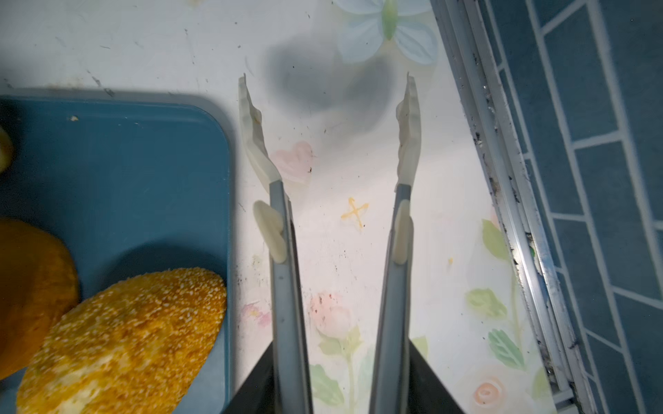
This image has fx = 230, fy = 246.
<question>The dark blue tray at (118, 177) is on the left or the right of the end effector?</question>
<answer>Left</answer>
